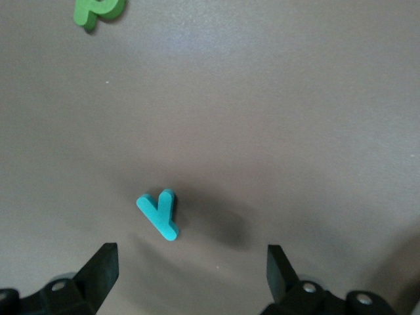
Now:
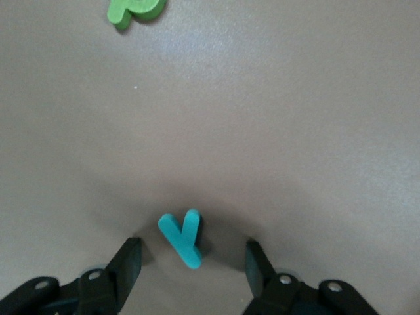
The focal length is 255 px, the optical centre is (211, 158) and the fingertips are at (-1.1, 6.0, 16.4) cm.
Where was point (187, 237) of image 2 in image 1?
[162, 214]
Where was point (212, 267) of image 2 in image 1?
[191, 239]
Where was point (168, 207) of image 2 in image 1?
[146, 186]
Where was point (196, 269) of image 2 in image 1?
[173, 241]
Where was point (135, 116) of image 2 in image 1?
[109, 108]
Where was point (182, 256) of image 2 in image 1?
[159, 230]
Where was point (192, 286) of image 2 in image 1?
[170, 255]
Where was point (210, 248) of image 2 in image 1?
[187, 222]
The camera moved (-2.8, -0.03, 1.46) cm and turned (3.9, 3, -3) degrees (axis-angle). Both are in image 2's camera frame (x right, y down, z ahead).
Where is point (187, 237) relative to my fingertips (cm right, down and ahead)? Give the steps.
Match in image 1: (162, 214)
Lens distortion: small
Without the rotation = (162, 214) rotated by (-3.9, -3, 3) degrees = (144, 230)
Shift in x = 144 - 187 = -43 px
Pixels from centre = 144 - 211 = -67 px
Depth = (focal length × move right - pixels from centre × move ahead) / shift = (255 × (-2.8) - (-67) × 1.46) / (-43) = (-714 - (-97.82)) / (-43) = -616.18 / (-43) = 14.3 cm
Right of the camera = (x - centre x) × depth / focal length = (187 - 211) × 14.3 / 255 = -1.3 cm
Down from the camera = (y - centre y) × depth / focal length = (237 - 158) × 14.3 / 255 = 4.4 cm
Offset = (right, down, depth) - fingertips = (-1.3, 4.4, 14.3) - (-1.1, 6.0, 16.4) = (-0.2, -1.6, -2.1) cm
Is that point where the fingertips would close? maybe
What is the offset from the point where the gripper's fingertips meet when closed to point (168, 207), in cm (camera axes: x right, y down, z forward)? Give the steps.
Match in image 1: (146, 186)
Lens distortion: small
Without the rotation = (146, 186) rotated by (-3.9, -3, 3) degrees = (129, 200)
Shift in x = 129 - 168 = -39 px
Pixels from centre = 129 - 211 = -82 px
Depth = (focal length × move right - pixels from centre × move ahead) / shift = (255 × (-2.8) - (-82) × 1.46) / (-39) = (-714 - (-119.72)) / (-39) = -594.28 / (-39) = 15.2 cm
Right of the camera = (x - centre x) × depth / focal length = (168 - 211) × 15.2 / 255 = -2.6 cm
Down from the camera = (y - centre y) × depth / focal length = (207 - 158) × 15.2 / 255 = 2.9 cm
Offset = (right, down, depth) - fingertips = (-2.6, 2.9, 15.2) - (-1.1, 6.0, 16.4) = (-1.5, -3.1, -1.2) cm
Is that point where the fingertips would close? no
